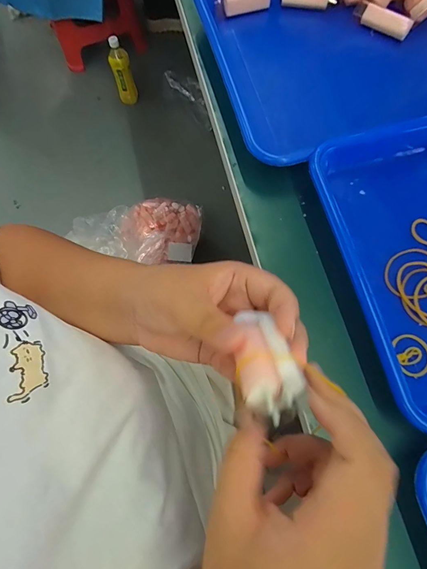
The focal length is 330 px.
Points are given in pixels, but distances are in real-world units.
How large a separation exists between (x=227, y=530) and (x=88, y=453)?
0.099 metres

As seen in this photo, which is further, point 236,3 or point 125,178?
point 125,178

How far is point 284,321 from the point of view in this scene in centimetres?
19.8

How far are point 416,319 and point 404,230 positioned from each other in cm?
7.8

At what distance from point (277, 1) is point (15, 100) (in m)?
1.513

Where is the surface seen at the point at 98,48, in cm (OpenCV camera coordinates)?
(-45.1, -91.4, 134.4)

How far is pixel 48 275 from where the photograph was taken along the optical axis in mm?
309

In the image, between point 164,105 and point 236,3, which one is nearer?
point 236,3

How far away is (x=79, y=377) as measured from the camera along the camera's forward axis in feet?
0.728

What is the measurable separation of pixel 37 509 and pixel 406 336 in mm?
274

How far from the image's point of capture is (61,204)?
5.660ft

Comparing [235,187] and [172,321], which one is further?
[235,187]

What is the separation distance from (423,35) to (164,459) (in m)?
0.482

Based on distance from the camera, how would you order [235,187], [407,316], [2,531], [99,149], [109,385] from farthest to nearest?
[99,149] → [235,187] → [407,316] → [109,385] → [2,531]

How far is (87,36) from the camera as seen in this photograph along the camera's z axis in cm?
129.8

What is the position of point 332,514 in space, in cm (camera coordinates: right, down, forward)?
(4.9, 9.5, 12.7)

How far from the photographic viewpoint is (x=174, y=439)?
283 millimetres

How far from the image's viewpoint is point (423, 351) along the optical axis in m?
0.249

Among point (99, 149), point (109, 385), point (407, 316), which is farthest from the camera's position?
point (99, 149)

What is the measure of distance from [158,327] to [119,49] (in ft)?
4.276

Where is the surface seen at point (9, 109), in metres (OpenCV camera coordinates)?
(-0.888, -0.755, 1.484)

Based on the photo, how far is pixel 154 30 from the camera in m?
1.482

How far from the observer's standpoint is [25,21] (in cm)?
155.5
